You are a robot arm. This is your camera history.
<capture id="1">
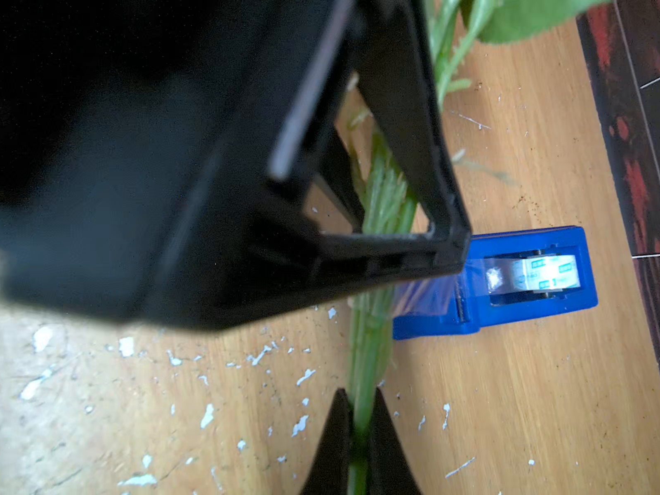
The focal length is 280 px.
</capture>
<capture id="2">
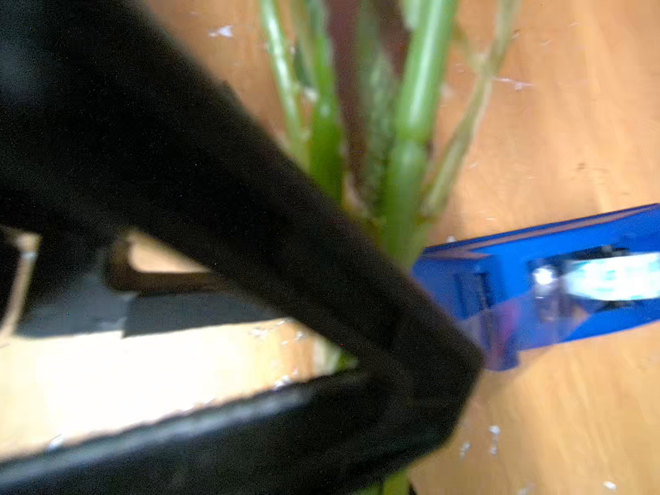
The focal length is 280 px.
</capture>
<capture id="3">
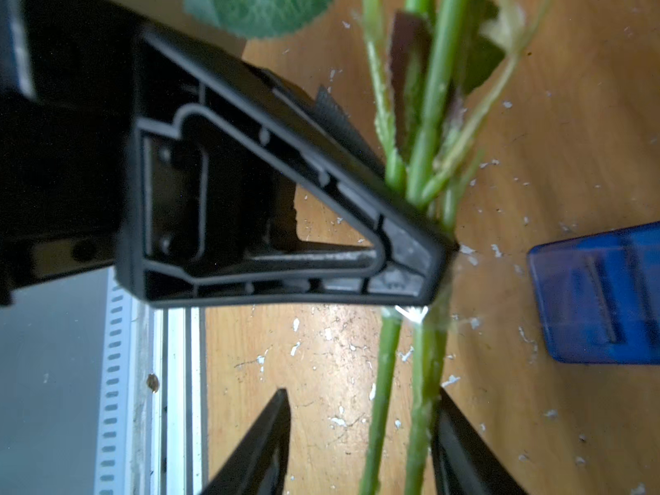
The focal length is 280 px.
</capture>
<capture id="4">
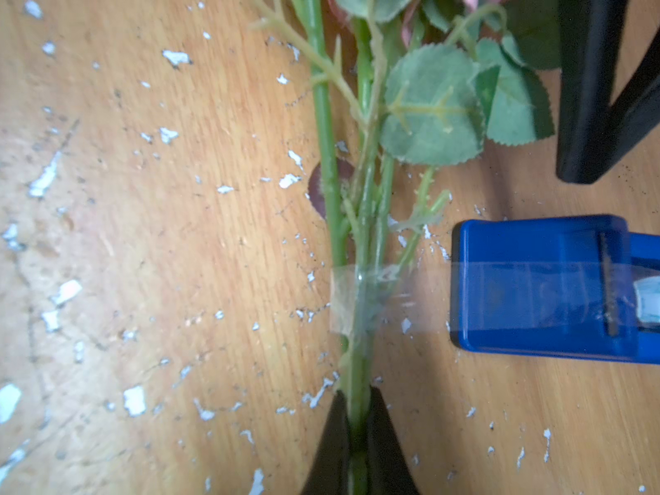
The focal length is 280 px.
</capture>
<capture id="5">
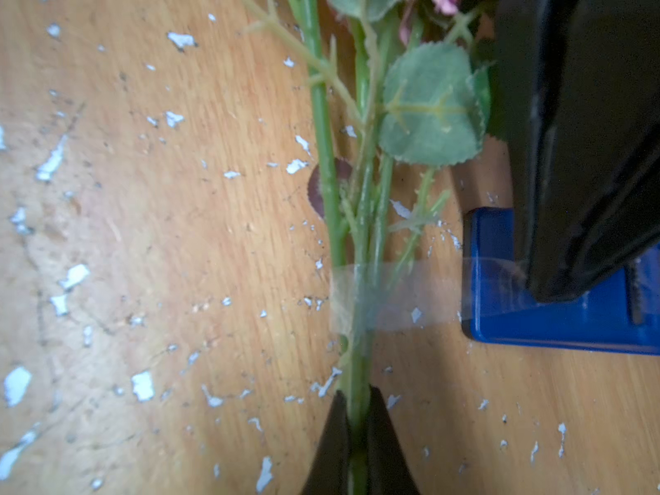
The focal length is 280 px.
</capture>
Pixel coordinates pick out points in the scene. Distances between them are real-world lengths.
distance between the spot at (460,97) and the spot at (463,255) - 8.2cm
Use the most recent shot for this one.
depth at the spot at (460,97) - 7.4cm
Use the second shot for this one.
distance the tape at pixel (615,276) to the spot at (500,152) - 11.3cm
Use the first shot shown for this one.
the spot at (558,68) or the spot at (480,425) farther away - the spot at (558,68)
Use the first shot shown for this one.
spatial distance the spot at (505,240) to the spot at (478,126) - 15.9cm
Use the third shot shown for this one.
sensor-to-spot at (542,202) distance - 16.4cm
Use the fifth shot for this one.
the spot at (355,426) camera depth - 8.1cm
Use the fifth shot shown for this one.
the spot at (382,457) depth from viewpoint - 6.6cm
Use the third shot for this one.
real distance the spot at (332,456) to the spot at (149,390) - 19.7cm
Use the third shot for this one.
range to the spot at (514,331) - 15.9cm
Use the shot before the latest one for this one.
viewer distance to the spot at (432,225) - 14.2cm
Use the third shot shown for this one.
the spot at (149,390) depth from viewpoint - 28.2cm
